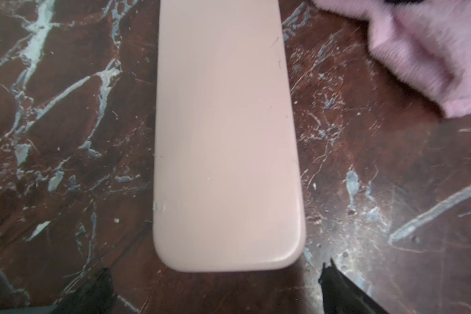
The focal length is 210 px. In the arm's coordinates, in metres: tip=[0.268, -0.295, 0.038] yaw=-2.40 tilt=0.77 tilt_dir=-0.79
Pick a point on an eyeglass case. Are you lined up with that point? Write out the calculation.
Eyeglass case: at (225, 114)
Spot straight below the gripper: (217, 275)
Gap right in the image ≈ 0.005 m
Gap up in the image ≈ 0.069 m
Image right, in the arm's axes = (cos(yaw), sin(yaw)) = (cos(-2.40), sin(-2.40)) = (-0.737, -0.675)
Image up, in the arm's axes = (-sin(yaw), cos(yaw)) = (0.675, -0.737)
Move = gap right · image right + gap up · image up = 0.005 · (-0.737, -0.675) + 0.069 · (0.675, -0.737) = (0.043, -0.054) m
New position = tip + move = (0.268, -0.295) + (0.043, -0.054) = (0.311, -0.349) m
Distance to move = √(0.043² + (-0.054)²) = 0.069 m
Lined up (within 0.02 m)? 0.069 ≥ 0.02, so no
